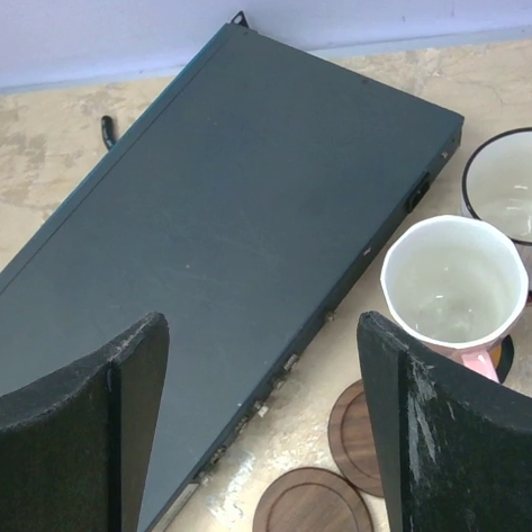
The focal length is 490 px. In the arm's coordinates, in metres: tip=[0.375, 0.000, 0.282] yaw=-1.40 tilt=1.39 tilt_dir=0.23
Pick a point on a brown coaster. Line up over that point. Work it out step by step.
Brown coaster: at (309, 501)
Where the gripper would land: (366, 442)
Gap right in the picture ≈ -0.045 m
Gap up in the picture ≈ -0.041 m
Picture right, in the arm's axes = (cos(yaw), sin(yaw)) = (cos(-1.40), sin(-1.40)) = (0.170, -0.985)
Picture up, in the arm's axes = (-sin(yaw), cos(yaw)) = (0.985, 0.170)
Move = gap right × picture right + gap up × picture up = -0.045 × (0.170, -0.985) + (-0.041) × (0.985, 0.170) = (-0.048, 0.037) m
New position = tip + move = (0.375, 0.000) + (-0.048, 0.037) = (0.327, 0.037) m
Length of the move = √((-0.048)² + 0.037²) = 0.061 m
Lined up to begin with (within 0.02 m)? 0.061 ≥ 0.02, so no
